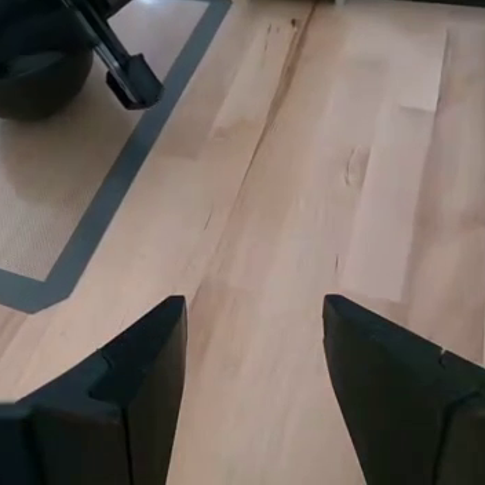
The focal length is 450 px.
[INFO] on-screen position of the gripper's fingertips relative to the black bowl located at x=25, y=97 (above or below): below
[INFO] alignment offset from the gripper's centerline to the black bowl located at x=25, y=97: 167 mm left, 43 mm up
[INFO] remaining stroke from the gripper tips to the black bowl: 282 mm
